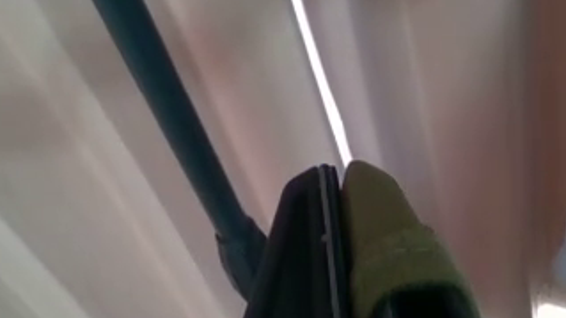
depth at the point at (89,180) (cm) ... 65.9
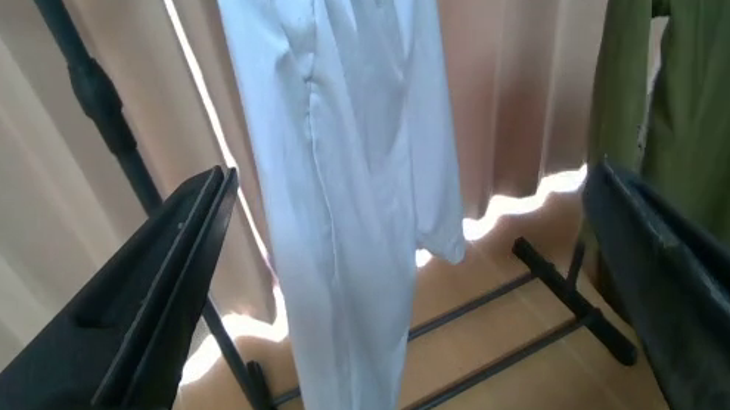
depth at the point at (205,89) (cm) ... 76.1
